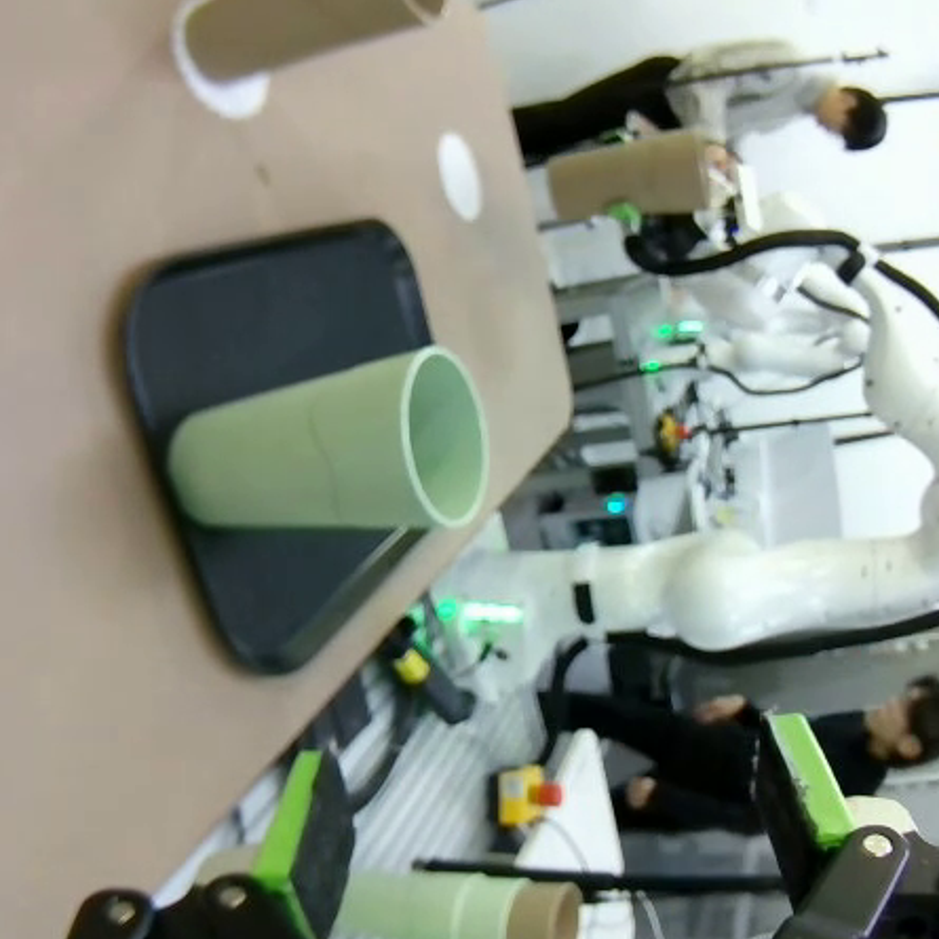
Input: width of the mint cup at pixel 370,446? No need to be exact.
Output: approx. 3 in
